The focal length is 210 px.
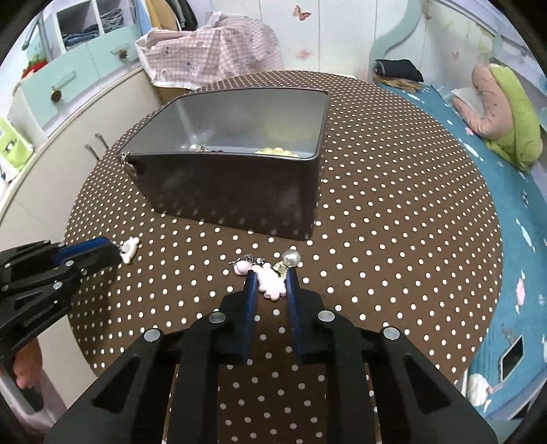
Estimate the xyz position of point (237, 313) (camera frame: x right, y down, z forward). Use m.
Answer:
(-0.013, 0.036, 0.083)

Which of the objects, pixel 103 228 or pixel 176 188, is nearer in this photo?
pixel 176 188

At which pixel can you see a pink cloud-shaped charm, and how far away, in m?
[272,285], 0.123 m

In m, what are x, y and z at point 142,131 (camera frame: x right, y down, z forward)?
(-0.105, -0.080, 0.139)

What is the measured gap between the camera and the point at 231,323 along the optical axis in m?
0.076

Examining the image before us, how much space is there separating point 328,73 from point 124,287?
19.18 inches

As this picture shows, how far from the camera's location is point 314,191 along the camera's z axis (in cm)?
10.9

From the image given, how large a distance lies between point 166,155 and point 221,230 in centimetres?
7.0

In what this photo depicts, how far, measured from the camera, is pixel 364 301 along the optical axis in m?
0.115

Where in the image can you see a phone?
(511, 357)

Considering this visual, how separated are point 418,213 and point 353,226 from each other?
0.064m

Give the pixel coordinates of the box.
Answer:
(236, 184)

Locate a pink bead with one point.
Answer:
[242, 266]

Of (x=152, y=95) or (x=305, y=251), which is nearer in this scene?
(x=305, y=251)

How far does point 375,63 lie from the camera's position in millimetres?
1015

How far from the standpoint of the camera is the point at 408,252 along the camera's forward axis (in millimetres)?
128

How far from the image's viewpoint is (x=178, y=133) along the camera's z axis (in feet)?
0.601

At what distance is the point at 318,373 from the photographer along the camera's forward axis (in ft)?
0.314

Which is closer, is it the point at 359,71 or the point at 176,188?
the point at 176,188

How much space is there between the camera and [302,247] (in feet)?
0.463

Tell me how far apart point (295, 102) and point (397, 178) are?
0.114 meters
